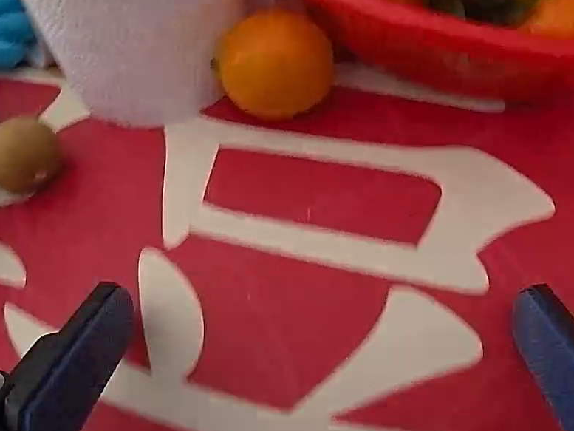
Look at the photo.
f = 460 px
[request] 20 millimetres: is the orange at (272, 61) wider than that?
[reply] yes
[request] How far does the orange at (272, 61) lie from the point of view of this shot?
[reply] 13 centimetres
